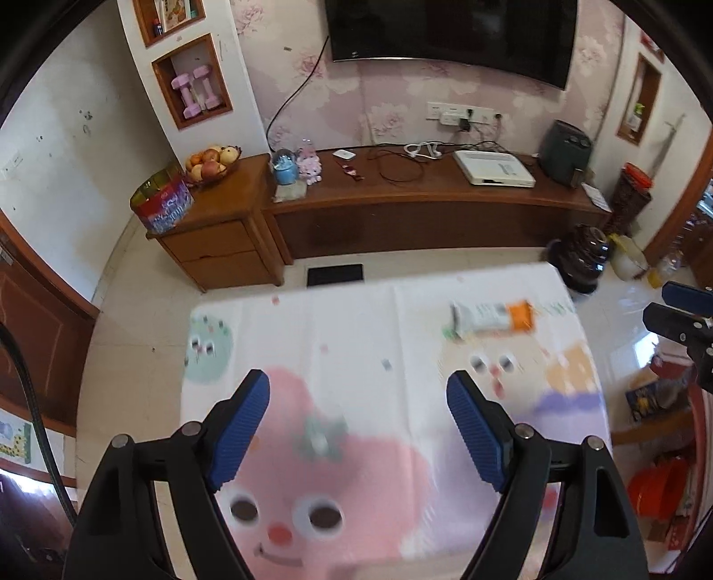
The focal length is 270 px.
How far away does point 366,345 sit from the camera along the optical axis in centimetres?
37.5

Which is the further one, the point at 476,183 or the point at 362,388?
the point at 476,183

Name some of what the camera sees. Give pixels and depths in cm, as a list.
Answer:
- dark pot (582, 258): 93.2 cm
- red tin (163, 203): 75.2 cm
- wooden TV cabinet (424, 200): 99.3 cm
- white box (492, 167): 98.5 cm
- cartoon-printed table cover (356, 338): 38.1 cm
- fruit bowl (211, 167): 86.3 cm

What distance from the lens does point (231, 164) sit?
914mm

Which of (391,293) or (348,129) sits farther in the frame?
(348,129)

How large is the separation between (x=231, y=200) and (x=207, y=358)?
0.708 m

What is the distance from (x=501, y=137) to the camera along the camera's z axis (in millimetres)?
1070

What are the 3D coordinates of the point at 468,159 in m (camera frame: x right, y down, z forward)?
(0.499, -0.630, 1.016)

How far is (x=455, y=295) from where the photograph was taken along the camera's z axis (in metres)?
0.401

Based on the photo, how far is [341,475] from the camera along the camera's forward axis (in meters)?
0.292

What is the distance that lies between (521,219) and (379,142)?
767 mm

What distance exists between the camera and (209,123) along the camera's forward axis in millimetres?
869

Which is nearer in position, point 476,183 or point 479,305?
point 479,305

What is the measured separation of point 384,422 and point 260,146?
118.6 centimetres

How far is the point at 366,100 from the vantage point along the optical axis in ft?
3.140

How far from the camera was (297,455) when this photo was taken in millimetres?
308

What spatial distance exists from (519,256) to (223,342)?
1.401 metres

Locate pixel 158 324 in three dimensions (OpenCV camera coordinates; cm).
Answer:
(-106.3, 11.6, 121.1)
